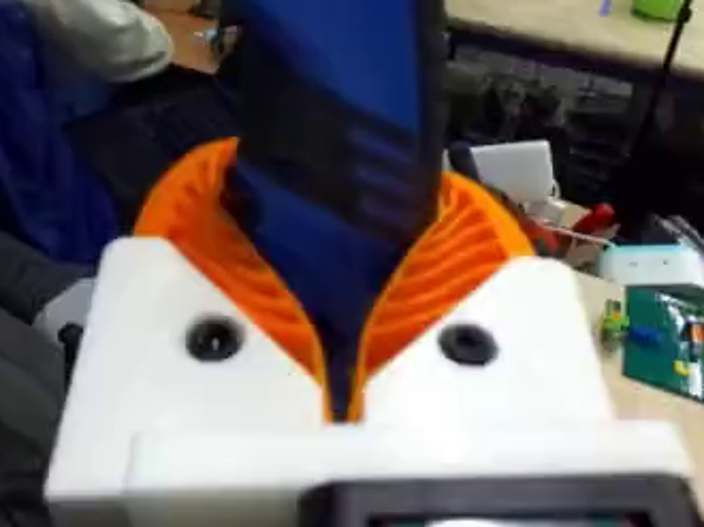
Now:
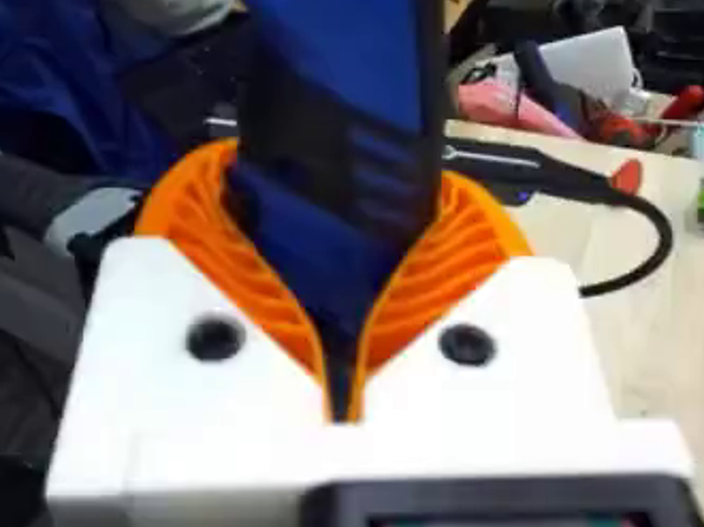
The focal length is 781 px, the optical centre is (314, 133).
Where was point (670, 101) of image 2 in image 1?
[583, 214]
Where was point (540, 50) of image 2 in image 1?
[472, 151]
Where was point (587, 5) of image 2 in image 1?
[508, 93]
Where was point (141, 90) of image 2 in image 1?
[90, 144]
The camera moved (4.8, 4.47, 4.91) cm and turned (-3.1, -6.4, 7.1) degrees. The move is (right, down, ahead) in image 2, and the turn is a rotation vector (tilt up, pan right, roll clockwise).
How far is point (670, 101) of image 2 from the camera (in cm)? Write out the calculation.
Match in image 1: (583, 214)
Lens distortion: small
Corrected for the turn = (583, 214) rotated by (3.1, 6.4, -7.1) degrees = (690, 133)
Disparity in y = 133 - 101 = 32 px
Pixels from centre = 133 - 133 = 0 px
Depth = (focal length * move down - pixels from centre * move ahead) / disparity = (781 * 4.47 - 0 * 4.91) / 32 = (3491.07 - 0) / 32 = 3491.07 / 32 = 109.1 cm
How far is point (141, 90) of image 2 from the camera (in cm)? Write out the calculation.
Match in image 1: (90, 144)
Lens distortion: small
Corrected for the turn = (90, 144) rotated by (3.1, 6.4, -7.1) degrees = (182, 124)
Disparity in x = 182 - 141 = 41 px
Pixels from centre = 182 - 314 = -132 px
Depth = (focal length * move right - pixels from centre * move ahead) / disparity = (781 * 4.8 - (-132) * 4.91) / 41 = (3748.8 - (-648.12)) / 41 = 4396.92 / 41 = 107.2 cm
